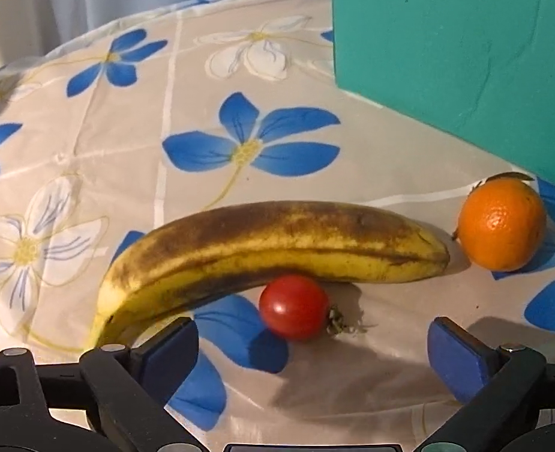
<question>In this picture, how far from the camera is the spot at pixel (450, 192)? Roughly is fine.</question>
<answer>23 centimeters.</answer>
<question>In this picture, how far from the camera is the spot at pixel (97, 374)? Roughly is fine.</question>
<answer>9 centimeters.</answer>
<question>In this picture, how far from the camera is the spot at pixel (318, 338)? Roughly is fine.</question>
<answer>19 centimeters.</answer>
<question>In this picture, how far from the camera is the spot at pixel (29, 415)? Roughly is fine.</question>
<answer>7 centimeters.</answer>
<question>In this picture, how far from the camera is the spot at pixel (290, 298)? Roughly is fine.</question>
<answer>18 centimeters.</answer>
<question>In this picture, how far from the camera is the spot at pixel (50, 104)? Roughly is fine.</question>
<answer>34 centimeters.</answer>
